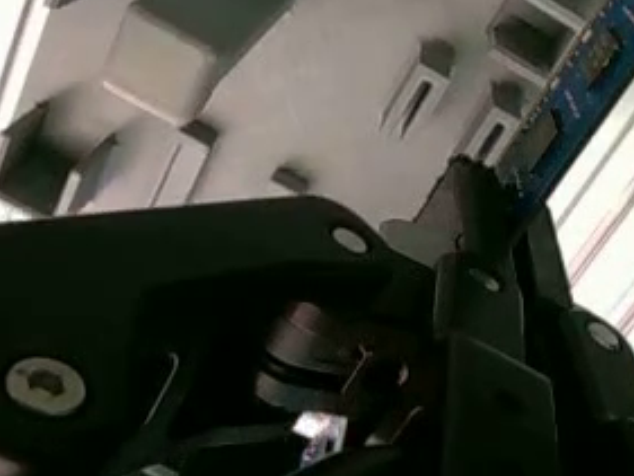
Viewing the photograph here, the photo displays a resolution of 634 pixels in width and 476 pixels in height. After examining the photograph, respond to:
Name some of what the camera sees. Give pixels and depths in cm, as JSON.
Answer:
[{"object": "ram", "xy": [621, 28], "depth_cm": 14.6}]

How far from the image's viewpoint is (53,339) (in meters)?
0.084

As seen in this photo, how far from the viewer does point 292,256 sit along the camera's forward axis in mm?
109

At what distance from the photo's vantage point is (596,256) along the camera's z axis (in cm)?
42.4

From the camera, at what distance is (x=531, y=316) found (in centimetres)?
13.4

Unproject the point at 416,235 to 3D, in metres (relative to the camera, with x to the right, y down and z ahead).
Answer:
(0.016, 0.000, 0.140)

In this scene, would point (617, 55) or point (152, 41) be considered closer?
point (617, 55)

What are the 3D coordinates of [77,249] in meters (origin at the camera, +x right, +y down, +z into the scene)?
(-0.024, 0.001, 0.096)

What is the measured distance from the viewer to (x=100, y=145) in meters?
0.421

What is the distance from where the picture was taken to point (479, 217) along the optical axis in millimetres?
145

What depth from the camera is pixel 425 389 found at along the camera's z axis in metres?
0.101

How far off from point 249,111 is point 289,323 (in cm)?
30.9

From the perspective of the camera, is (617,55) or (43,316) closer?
(43,316)

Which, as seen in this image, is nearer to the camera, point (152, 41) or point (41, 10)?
point (152, 41)

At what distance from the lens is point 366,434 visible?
4.39 inches

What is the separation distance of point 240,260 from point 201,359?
1.3cm

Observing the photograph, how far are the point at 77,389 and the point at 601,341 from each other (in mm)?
78
